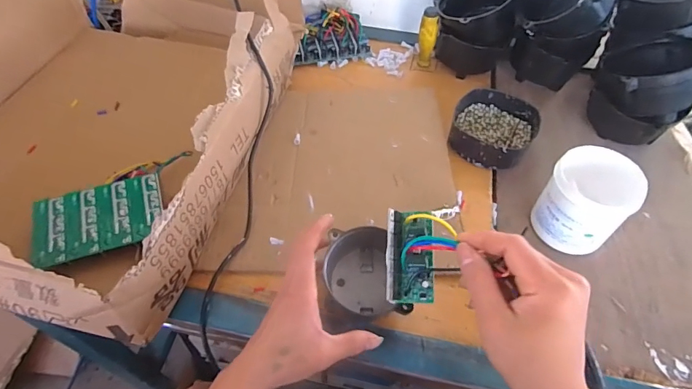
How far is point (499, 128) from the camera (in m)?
0.602
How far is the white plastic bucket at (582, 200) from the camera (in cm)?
50.5
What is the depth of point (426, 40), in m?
0.709
